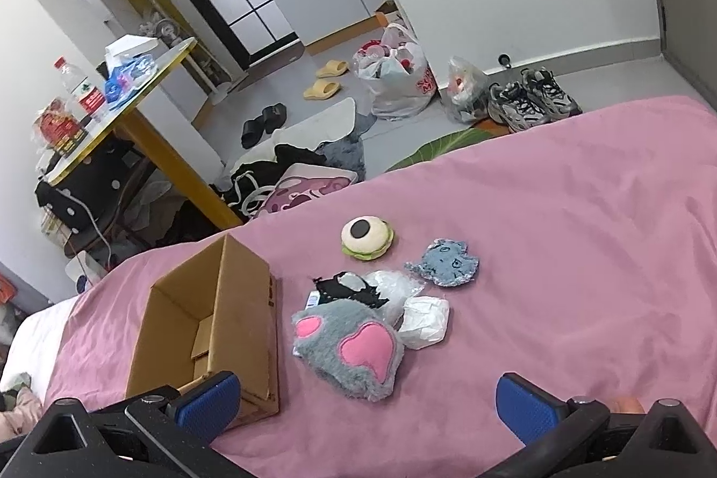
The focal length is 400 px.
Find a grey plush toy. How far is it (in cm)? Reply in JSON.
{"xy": [342, 336], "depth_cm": 30.7}
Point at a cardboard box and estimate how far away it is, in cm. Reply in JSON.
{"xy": [186, 322], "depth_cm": 50.4}
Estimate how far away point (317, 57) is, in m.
2.202
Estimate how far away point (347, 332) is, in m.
0.308
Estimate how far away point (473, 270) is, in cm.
36.1
